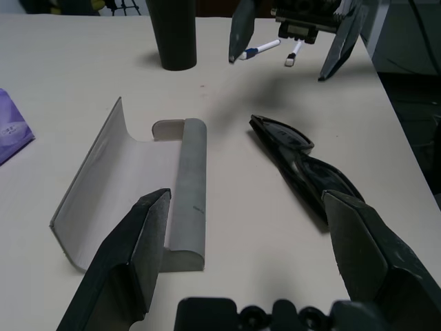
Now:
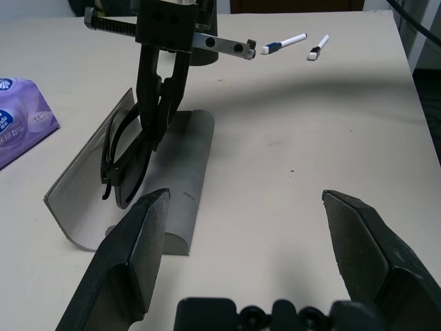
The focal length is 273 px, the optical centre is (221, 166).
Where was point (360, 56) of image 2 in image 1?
hidden
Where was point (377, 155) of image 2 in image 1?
[365, 160]
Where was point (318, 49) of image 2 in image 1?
[294, 55]
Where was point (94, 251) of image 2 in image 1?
hidden
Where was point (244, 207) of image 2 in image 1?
[250, 216]
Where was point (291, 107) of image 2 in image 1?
[278, 113]
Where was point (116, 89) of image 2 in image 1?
[92, 95]
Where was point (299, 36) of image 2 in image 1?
[273, 42]
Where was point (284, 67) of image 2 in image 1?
[264, 73]
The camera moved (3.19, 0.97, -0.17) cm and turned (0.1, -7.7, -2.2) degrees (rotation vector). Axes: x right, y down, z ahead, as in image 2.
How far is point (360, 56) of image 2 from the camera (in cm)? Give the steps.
In image 1: hidden, so can't triangulate
Depth ≈ 41.1 cm
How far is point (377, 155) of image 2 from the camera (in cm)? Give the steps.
In image 1: (365, 160)
Lens distortion: small
Corrected for the turn = (365, 160) rotated by (-0.1, 7.7, 2.2) degrees = (416, 167)
Shift in x = 416 - 377 = 39 px
Pixels from centre = 416 - 221 = 195 px
Depth = (focal length * move right - pixels from centre * move ahead) / shift = (273 * 3.19 - 195 * (-0.17)) / 39 = (870.87 - (-33.15)) / 39 = 904.02 / 39 = 23.2 cm
